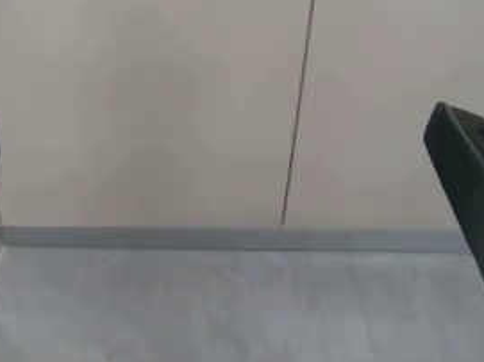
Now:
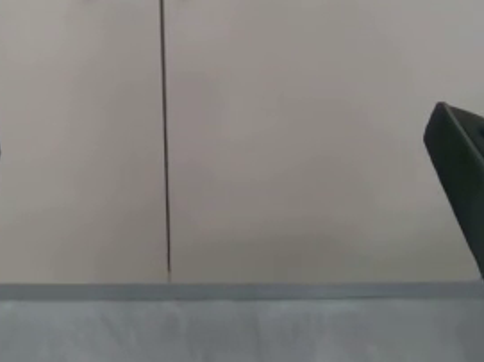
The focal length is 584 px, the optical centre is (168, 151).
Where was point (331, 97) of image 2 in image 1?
[458, 44]
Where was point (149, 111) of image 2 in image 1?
[294, 56]
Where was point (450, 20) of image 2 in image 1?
out of view
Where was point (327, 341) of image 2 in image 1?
[423, 288]
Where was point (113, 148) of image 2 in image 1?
[256, 92]
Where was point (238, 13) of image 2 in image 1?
out of view
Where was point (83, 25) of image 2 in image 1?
out of view
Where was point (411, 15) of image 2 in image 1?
out of view
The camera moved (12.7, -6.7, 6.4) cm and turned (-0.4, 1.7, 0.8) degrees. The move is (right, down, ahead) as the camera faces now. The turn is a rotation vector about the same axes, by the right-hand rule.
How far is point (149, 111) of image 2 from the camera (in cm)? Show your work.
In image 1: (294, 56)
Lens distortion: small
Without the rotation = (294, 56) rotated by (0.4, -1.7, -0.8) degrees = (275, 51)
Parallax in x = 275 - 149 = 126 px
Pixels from centre = 275 - 168 = 107 px
Depth = (focal length * move right - pixels from centre * move ahead) / parallax = (584 * 12.7 - 107 * 6.4) / 126 = (7416.8 - 684.8) / 126 = 6732 / 126 = 53.4 cm
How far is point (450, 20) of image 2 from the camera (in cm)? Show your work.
In image 1: out of view, so can't triangulate
Depth by eye: about 47.9 cm
